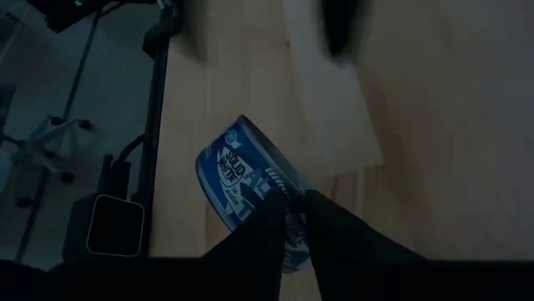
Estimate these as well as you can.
In the tool frame, the up-or-down offset from the tool line to the blue-labelled tin seen at [244, 167] is 0.3 inches up.
The approach depth from the fingertips to the blue-labelled tin seen at [244, 167] is about 0.5 inches.
To line up with the blue-labelled tin seen at [244, 167], the gripper must shift left.
